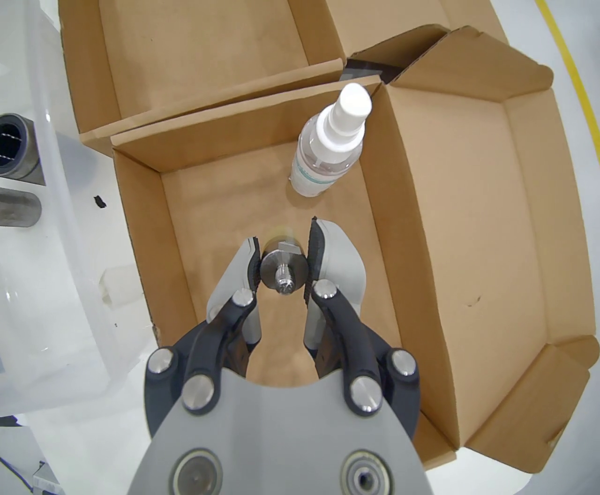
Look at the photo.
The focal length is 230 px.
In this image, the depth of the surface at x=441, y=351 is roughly 18.0 cm.
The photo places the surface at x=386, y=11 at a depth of 19.1 cm.
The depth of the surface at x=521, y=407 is 19.5 cm.
